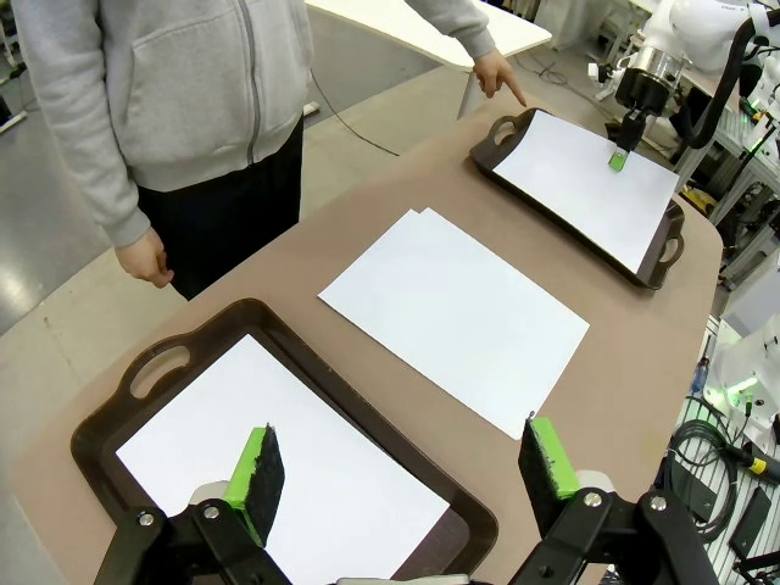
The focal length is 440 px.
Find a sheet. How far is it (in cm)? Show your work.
Position in the image: (483, 332)
Edge pixels: (370, 249), (553, 384)
Span in the image = √((553 - 370)² + (384 - 249)²) = 227 px
Real span ≈ 30.1 cm
Distance = focal length × real span / span in the image = 440 × 30.1 / 227 = 58.3 cm
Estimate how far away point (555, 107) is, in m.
2.649
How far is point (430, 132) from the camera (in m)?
2.245
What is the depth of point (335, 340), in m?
0.514
